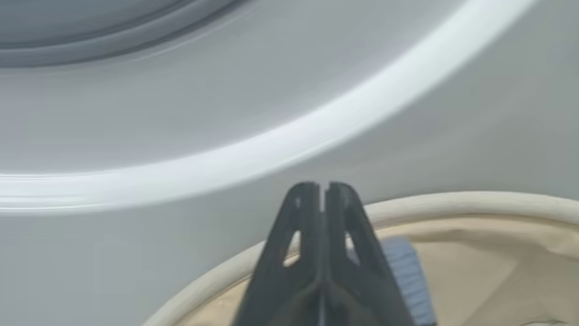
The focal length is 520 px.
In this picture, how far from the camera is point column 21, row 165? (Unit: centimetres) It's roughly 27.8 centimetres from the lens.
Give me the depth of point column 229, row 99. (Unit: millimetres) It's about 250 millimetres away.
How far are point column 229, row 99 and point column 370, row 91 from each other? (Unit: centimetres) Somewhere around 6.6 centimetres.
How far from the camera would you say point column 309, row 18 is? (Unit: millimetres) Looks like 215 millimetres.
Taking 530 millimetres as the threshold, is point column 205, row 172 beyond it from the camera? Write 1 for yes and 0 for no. 0
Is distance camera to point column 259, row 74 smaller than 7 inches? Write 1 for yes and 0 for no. 0
